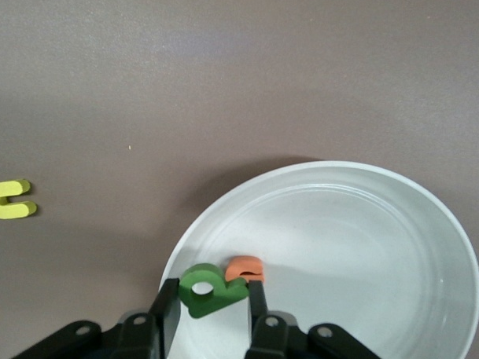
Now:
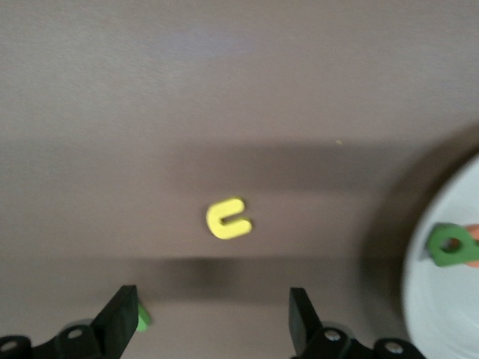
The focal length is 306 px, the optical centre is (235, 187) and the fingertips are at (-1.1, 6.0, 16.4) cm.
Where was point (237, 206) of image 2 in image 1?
[16, 188]
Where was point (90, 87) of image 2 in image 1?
out of view
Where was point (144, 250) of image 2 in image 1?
out of view
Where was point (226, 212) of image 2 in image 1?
[5, 193]
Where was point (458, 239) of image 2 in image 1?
[208, 283]
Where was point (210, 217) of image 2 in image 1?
out of view
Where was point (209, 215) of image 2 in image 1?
out of view
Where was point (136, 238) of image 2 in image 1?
out of view
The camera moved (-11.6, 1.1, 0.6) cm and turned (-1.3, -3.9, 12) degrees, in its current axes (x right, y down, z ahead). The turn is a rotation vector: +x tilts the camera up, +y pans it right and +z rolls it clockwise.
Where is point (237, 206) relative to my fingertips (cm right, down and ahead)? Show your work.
In image 1: (16, 188)
Lens distortion: small
With the camera's turn undone = (16, 188) rotated by (1.3, 3.9, -12) degrees = (50, 223)
Shift in x = 50 - 237 = -187 px
Pixels from centre = 50 - 235 = -185 px
Depth = (focal length · move right - pixels from centre · move ahead) / shift = (306 · (-11.6) - (-185) · 0.6) / (-187) = (-3549.6 - (-111)) / (-187) = -3438.6 / (-187) = 18.4 cm
Right of the camera = (x - centre x) · depth / focal length = (237 - 235) · 18.4 / 306 = 0.1 cm
Down from the camera = (y - centre y) · depth / focal length = (206 - 187) · 18.4 / 306 = 1.1 cm
Offset = (right, down, depth) - fingertips = (0.1, 1.1, 18.4) - (-1.1, 6.0, 16.4) = (1.2, -4.9, 2.0) cm
Is that point where the fingertips would close? no
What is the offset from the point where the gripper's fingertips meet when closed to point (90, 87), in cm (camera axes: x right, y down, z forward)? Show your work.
In image 1: out of view, so can't triangulate
Depth ≈ 17.3 cm
Right of the camera = (x - centre x) · depth / focal length = (90 - 235) · 17.3 / 306 = -8.2 cm
Down from the camera = (y - centre y) · depth / focal length = (87 - 187) · 17.3 / 306 = -5.7 cm
Offset = (right, down, depth) - fingertips = (-8.2, -5.7, 17.3) - (-1.1, 6.0, 16.4) = (-7.1, -11.7, 0.9) cm
Is that point where the fingertips would close? no
